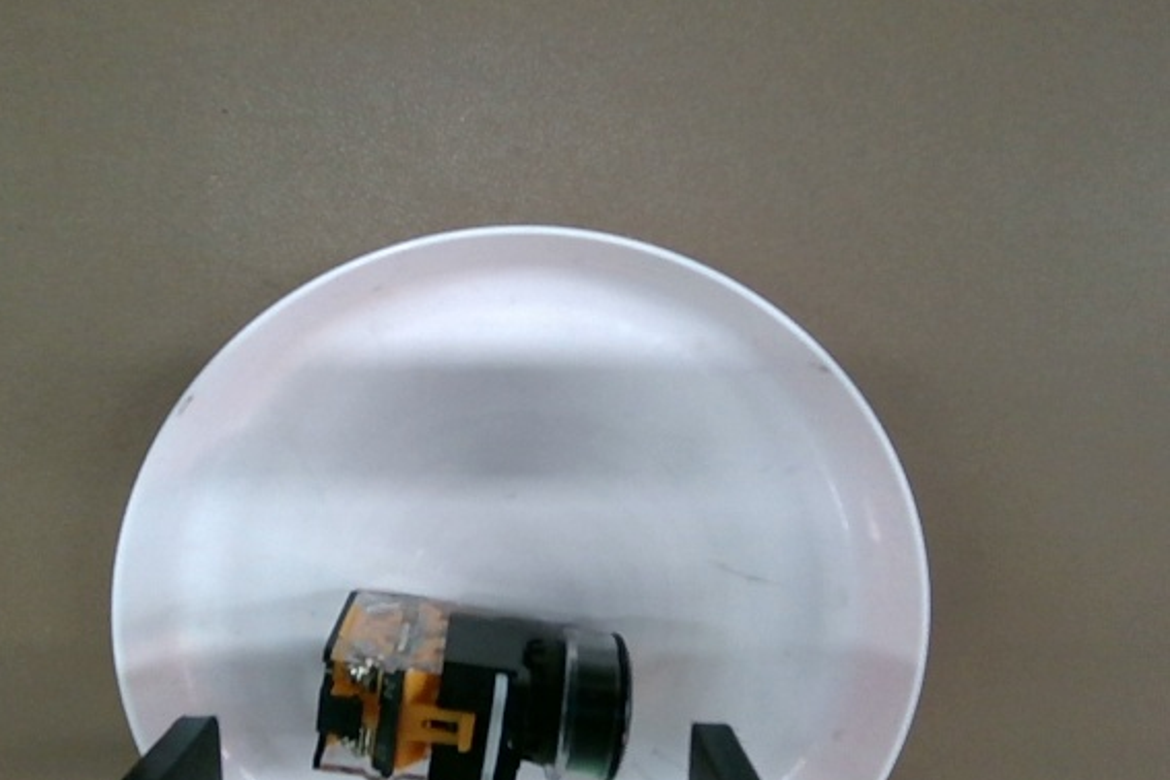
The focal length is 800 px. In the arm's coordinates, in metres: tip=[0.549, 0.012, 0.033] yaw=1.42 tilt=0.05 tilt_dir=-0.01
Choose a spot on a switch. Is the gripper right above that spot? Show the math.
Switch: pixel (467, 717)
Going straight down, the gripper lands at: (462, 734)
Error right in the image: about 0.001 m
Error up in the image: about 0.004 m
Image right, in the arm's axes = (cos(yaw), sin(yaw)) = (cos(1.42), sin(1.42)) = (0.150, 0.989)
Image up, in the arm's axes = (-sin(yaw), cos(yaw)) = (-0.989, 0.150)
Move = error right * image right + error up * image up = 0.001 * (0.150, 0.989) + 0.004 * (-0.989, 0.150) = (-0.004, 0.002) m
Goal = tip + move = (0.549, 0.012) + (-0.004, 0.002) = (0.545, 0.014) m
Length of the move = sqrt((-0.004)^2 + 0.002^2) = 0.004 m
Lined up (within 0.02 m)? 0.004 < 0.02, so yes
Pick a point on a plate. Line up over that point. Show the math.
Plate: pixel (529, 388)
Going straight down, the gripper lands at: (462, 734)
Error right in the image: about 0.016 m
Error up in the image: about 0.069 m
Image right, in the arm's axes = (cos(yaw), sin(yaw)) = (cos(1.42), sin(1.42)) = (0.150, 0.989)
Image up, in the arm's axes = (-sin(yaw), cos(yaw)) = (-0.989, 0.150)
Move = error right * image right + error up * image up = 0.016 * (0.150, 0.989) + 0.069 * (-0.989, 0.150) = (-0.066, 0.026) m
Goal = tip + move = (0.549, 0.012) + (-0.066, 0.026) = (0.483, 0.038) m
Length of the move = sqrt((-0.066)^2 + 0.026^2) = 0.071 m
Already lined up (within 0.02 m)? 0.071 >= 0.02, so no
